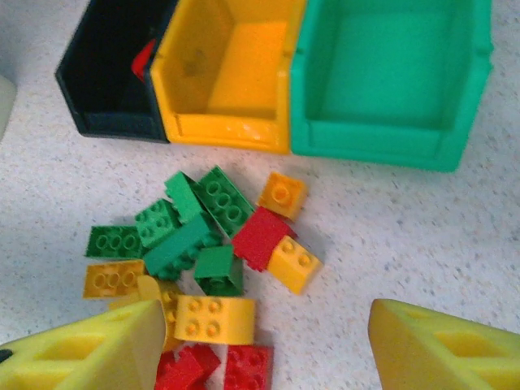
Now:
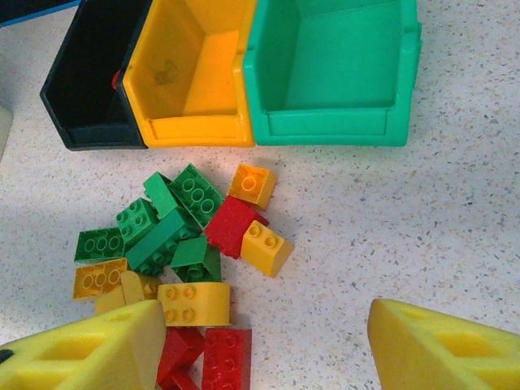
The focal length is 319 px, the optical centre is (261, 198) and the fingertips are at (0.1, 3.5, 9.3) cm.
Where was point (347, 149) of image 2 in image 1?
[387, 167]
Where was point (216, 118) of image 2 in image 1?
[251, 120]
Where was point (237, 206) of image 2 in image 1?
[268, 219]
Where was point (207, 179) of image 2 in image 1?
[234, 184]
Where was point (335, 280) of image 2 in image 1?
[366, 305]
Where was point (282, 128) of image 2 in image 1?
[323, 140]
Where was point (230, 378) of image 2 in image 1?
out of view
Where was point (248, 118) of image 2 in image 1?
[287, 125]
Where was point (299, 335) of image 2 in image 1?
[325, 358]
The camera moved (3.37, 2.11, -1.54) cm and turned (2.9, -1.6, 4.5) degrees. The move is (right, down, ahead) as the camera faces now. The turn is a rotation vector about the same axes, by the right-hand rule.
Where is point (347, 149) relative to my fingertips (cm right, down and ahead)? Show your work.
In image 1: (387, 167)
Lens distortion: small
Corrected for the turn = (387, 167) rotated by (-2.9, 1.6, -4.5) degrees = (395, 173)
Disparity in x = 395 - 347 = 48 px
Pixels from centre = 395 - 261 = 134 px
Depth = (focal length * move right - pixels from centre * move ahead) / disparity = (319 * 3.37 - 134 * (-1.54)) / 48 = (1075.03 - (-206.36)) / 48 = 1281.39 / 48 = 26.7 cm
Right of the camera = (x - centre x) * depth / focal length = (347 - 261) * 26.7 / 319 = 7.2 cm
Down from the camera = (y - centre y) * depth / focal length = (149 - 198) * 26.7 / 319 = -4.1 cm
Offset = (right, down, depth) - fingertips = (7.2, -4.1, 26.7) - (0.1, 3.5, 9.3) = (7.1, -7.6, 17.4) cm
Between the fingers? no
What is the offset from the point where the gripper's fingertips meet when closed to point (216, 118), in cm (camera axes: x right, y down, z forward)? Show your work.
In image 1: (251, 120)
Lens distortion: small
Corrected for the turn = (251, 120) rotated by (-2.9, 1.6, -4.5) degrees = (255, 138)
Disparity in x = 255 - 216 = 39 px
Pixels from centre = 255 - 261 = -6 px
Depth = (focal length * move right - pixels from centre * move ahead) / disparity = (319 * 3.37 - (-6) * (-1.54)) / 39 = (1075.03 - 9.24) / 39 = 1065.79 / 39 = 27.3 cm
Right of the camera = (x - centre x) * depth / focal length = (216 - 261) * 27.3 / 319 = -3.9 cm
Down from the camera = (y - centre y) * depth / focal length = (118 - 198) * 27.3 / 319 = -6.8 cm
Offset = (right, down, depth) - fingertips = (-3.9, -6.8, 27.3) - (0.1, 3.5, 9.3) = (-4.0, -10.3, 18.0) cm
Between the fingers? no
